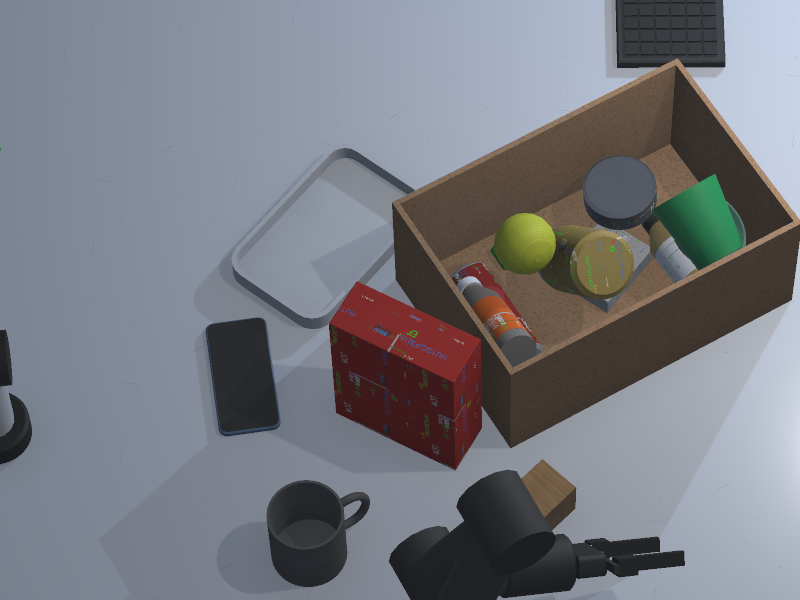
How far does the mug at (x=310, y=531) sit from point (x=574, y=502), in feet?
1.0 feet

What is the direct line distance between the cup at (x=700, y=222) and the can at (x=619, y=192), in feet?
0.5 feet

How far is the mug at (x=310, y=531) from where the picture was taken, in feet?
13.4 feet

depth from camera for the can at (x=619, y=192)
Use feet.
13.8 feet

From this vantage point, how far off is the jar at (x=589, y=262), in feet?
13.4 feet

